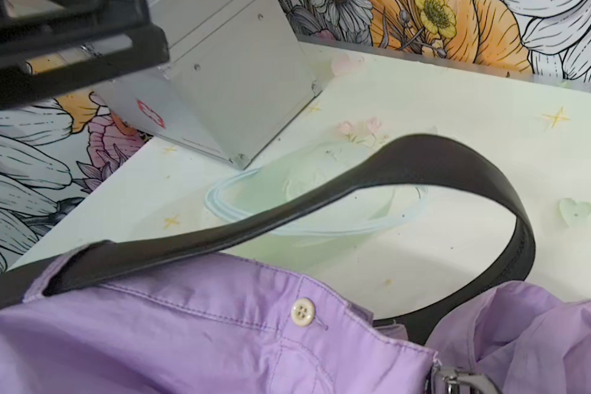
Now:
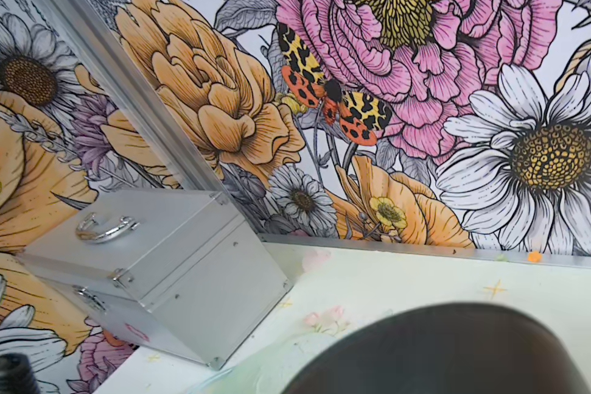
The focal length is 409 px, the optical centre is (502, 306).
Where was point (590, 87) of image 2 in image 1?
out of view
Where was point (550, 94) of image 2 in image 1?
out of view
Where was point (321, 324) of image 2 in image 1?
[356, 135]
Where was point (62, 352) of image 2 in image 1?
[69, 128]
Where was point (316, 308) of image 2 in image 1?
[349, 117]
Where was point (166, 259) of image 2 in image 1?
[182, 13]
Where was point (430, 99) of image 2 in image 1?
out of view
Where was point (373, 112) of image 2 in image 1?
out of view
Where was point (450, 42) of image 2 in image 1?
out of view
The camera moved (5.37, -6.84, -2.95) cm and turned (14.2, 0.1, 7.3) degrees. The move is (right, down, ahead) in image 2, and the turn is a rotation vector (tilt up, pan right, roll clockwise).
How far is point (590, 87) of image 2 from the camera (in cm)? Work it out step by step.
Same point in image 1: out of view, so can't triangulate
Depth by eye ≈ 42.0 cm
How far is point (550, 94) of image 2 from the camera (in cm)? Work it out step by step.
Same point in image 1: out of view, so can't triangulate
Depth by eye ≈ 43.8 cm
